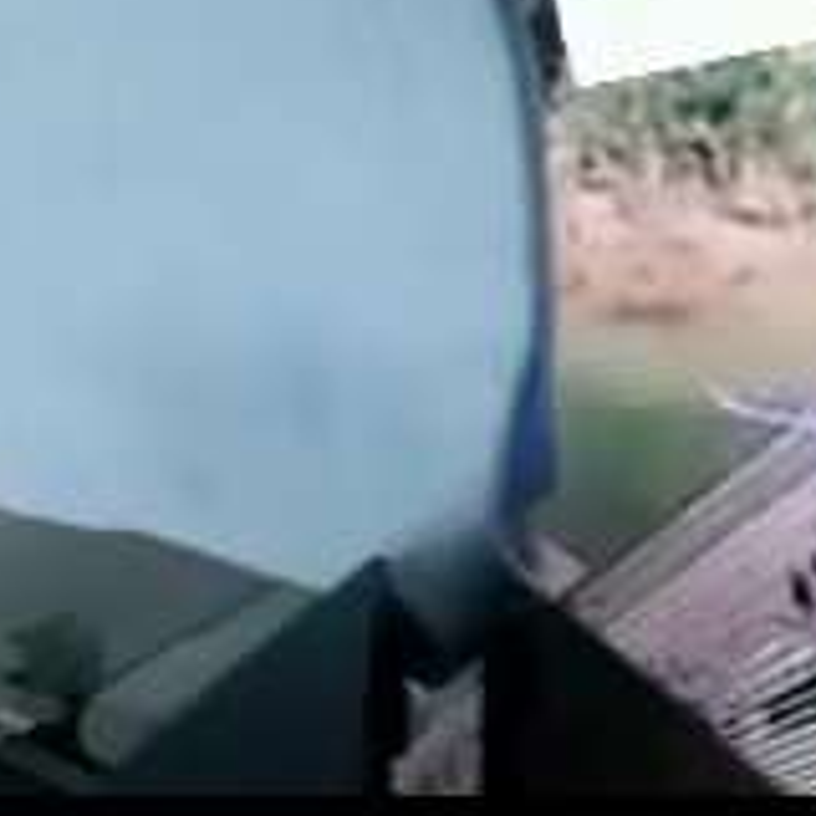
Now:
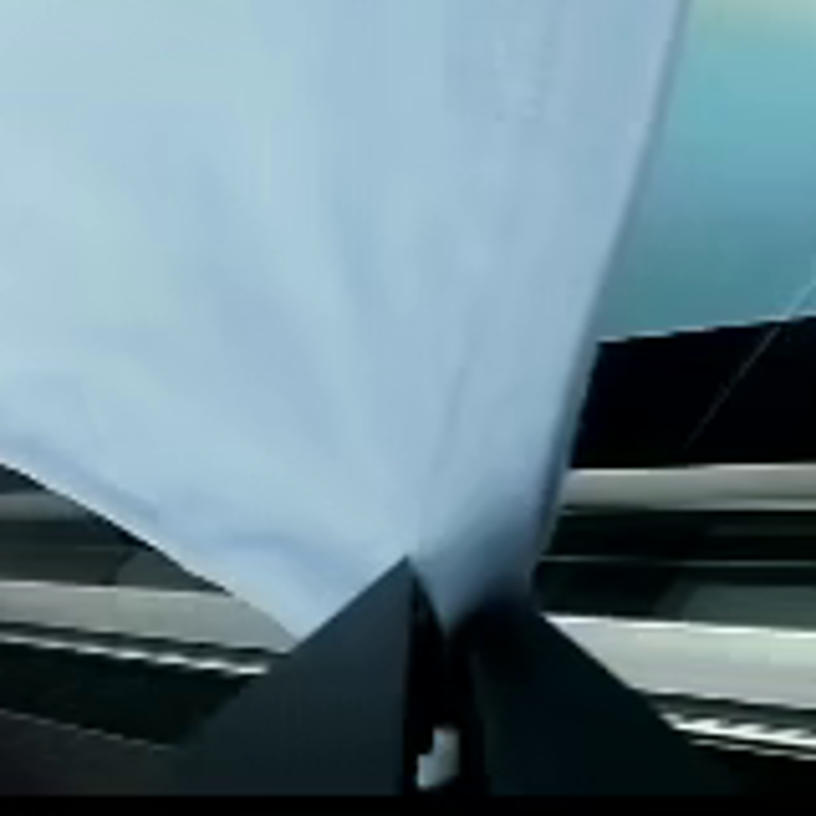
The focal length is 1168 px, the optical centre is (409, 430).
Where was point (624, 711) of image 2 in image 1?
on the gripper
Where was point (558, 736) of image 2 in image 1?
on the gripper
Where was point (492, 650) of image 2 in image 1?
on the gripper
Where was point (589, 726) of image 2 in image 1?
on the gripper
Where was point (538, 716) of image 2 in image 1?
on the gripper
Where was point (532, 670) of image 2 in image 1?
on the gripper
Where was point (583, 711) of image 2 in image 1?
on the gripper
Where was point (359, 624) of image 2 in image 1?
on the gripper
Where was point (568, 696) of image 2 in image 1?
on the gripper
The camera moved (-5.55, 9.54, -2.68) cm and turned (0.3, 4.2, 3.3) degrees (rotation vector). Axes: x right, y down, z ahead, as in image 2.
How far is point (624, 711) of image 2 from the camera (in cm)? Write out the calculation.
Match in image 1: it moves with the camera, so can't triangulate
Depth ≈ 11.6 cm
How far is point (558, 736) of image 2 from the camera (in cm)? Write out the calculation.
Match in image 1: it moves with the camera, so can't triangulate
Depth ≈ 10.8 cm
